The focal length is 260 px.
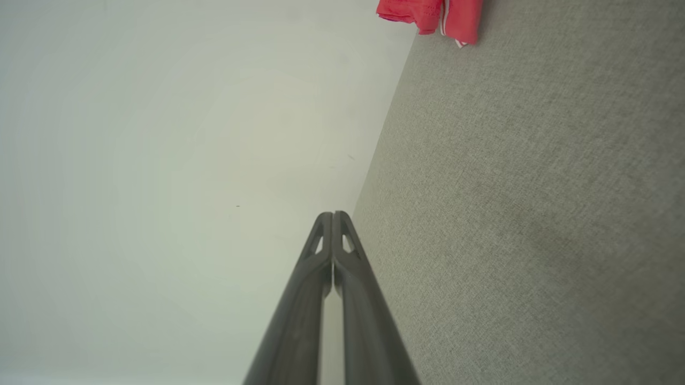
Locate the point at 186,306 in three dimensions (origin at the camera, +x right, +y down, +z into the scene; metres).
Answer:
(-0.458, 0.277, 0.773)

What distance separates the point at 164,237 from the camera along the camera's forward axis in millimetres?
676

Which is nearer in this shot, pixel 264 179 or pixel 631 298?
pixel 631 298

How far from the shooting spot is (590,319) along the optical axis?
0.116 m

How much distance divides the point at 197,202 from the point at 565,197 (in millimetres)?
689

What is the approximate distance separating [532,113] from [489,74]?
64 mm

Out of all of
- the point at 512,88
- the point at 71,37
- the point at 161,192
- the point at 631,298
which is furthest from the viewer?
the point at 161,192

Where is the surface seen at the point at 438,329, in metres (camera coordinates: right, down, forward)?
(0.075, 0.092, 0.206)

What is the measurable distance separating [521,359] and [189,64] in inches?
25.41

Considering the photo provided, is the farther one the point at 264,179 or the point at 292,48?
the point at 264,179

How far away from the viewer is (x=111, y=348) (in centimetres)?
75.1

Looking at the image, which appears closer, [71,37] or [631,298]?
[631,298]

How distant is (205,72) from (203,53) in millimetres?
34

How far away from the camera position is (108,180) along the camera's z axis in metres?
0.586

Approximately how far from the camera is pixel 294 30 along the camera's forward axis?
490 mm

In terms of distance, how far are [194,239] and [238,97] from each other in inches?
15.15

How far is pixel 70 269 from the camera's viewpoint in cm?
63.4

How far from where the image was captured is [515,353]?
0.479 feet

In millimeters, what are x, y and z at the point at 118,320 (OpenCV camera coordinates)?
(-622, 299, 716)

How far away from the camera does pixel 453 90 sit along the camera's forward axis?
25.5 cm

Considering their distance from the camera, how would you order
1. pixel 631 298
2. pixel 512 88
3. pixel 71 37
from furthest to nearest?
pixel 71 37 > pixel 512 88 > pixel 631 298

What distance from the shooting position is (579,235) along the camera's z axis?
0.126 metres

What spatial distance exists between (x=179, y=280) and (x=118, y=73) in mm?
522
